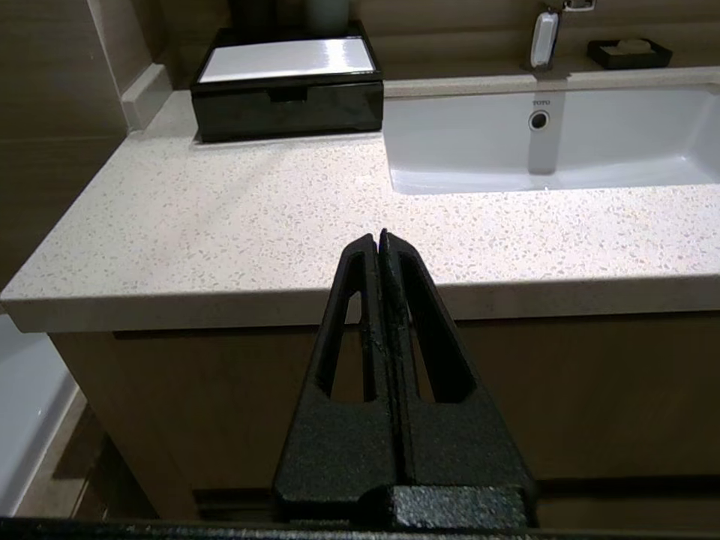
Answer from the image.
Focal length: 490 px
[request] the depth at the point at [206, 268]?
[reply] Maybe 38.0 centimetres.
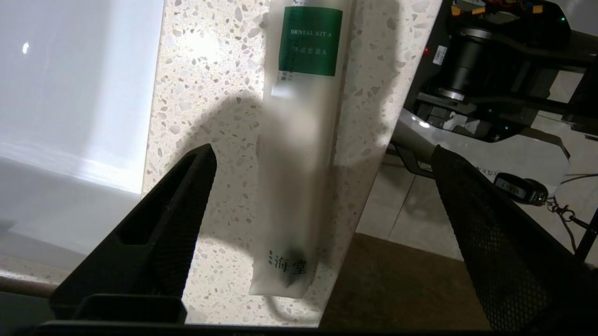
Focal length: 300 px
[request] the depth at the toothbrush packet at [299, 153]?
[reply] Maybe 15.3 centimetres.
